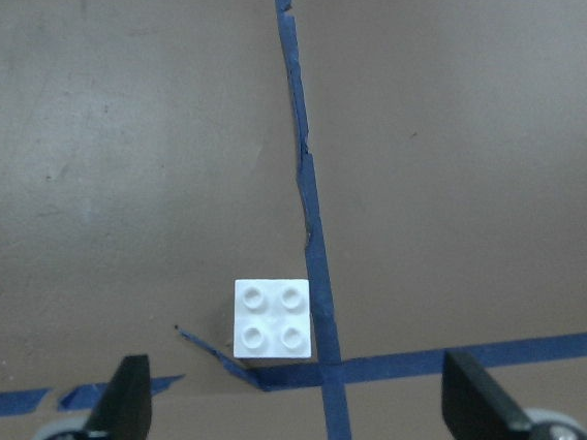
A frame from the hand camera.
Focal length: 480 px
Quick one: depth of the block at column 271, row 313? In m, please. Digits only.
0.200
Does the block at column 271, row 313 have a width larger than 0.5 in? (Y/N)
Y
